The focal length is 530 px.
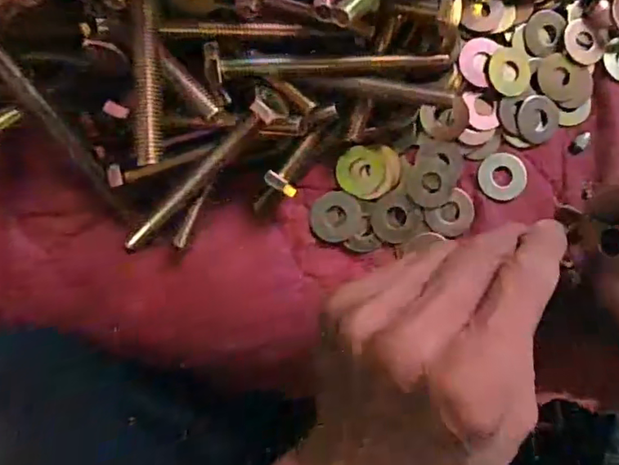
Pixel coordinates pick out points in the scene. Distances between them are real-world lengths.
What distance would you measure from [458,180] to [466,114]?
34 millimetres

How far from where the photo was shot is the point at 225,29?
8.73 inches

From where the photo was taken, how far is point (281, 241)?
274mm

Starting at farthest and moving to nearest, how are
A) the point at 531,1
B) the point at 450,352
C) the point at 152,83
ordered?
the point at 531,1 > the point at 152,83 > the point at 450,352

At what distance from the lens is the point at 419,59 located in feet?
0.758

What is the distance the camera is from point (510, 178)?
10.01 inches

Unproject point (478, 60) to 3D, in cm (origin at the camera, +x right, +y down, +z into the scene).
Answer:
(8.3, -8.5, 24.5)

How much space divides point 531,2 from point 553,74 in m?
0.039

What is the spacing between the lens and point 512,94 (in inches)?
9.78

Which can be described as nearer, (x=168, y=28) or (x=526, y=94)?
(x=168, y=28)

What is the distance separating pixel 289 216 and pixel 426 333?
0.117 meters

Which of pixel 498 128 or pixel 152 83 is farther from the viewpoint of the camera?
pixel 498 128

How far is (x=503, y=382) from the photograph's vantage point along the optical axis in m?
0.168

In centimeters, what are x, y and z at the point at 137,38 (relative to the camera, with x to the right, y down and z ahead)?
(-5.9, -7.0, 20.1)

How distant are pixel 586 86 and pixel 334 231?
0.501 feet

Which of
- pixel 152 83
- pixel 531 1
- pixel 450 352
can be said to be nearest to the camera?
pixel 450 352

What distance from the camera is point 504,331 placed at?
0.560ft

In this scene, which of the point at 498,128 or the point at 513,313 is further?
the point at 498,128

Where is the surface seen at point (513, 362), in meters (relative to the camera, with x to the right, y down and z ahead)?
(0.067, 0.043, 0.170)

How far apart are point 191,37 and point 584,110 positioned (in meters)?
0.192

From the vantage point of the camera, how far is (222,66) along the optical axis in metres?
0.220

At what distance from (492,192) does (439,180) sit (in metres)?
0.028

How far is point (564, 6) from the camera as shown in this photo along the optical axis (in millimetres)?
249
